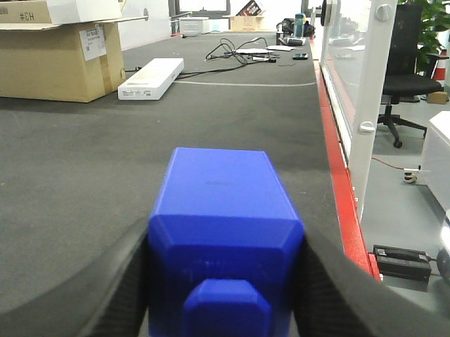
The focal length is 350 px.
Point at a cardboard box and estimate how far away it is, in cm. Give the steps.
Position in the image: (67, 62)
Opposite edges: (62, 25), (62, 100)
Span in pixels = 100 - 25 = 75 px
Actual span ≈ 25.1 cm
Depth = focal length × actual span / span in pixels = 350 × 25.1 / 75 = 117.1 cm
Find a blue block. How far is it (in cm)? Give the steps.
Position in the image: (226, 222)
Opposite edges: (149, 242), (301, 242)
Span in pixels = 301 - 149 = 152 px
Actual span ≈ 4.4 cm
Depth = focal length × actual span / span in pixels = 350 × 4.4 / 152 = 10.1 cm
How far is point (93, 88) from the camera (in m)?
1.193
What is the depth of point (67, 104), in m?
1.166
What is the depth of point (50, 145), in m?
0.841
